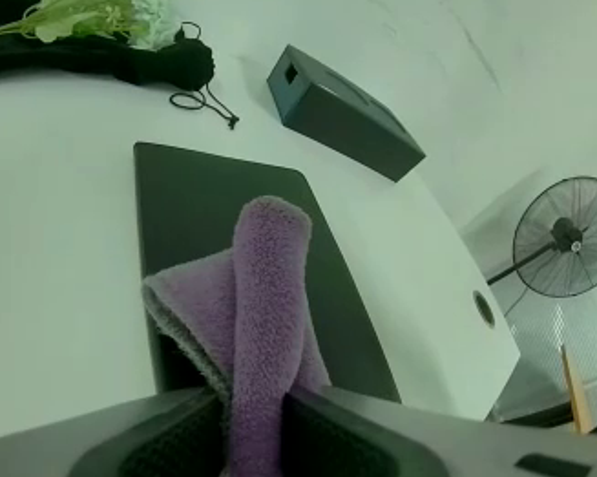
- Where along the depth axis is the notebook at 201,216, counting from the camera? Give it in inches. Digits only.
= 6.4
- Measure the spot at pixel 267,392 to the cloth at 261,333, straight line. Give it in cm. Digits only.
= 1.8
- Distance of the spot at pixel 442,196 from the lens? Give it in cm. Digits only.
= 118.9
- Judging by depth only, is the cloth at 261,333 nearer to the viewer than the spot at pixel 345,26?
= Yes
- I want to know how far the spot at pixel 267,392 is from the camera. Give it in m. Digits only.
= 0.075
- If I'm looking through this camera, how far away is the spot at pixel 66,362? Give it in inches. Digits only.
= 3.4
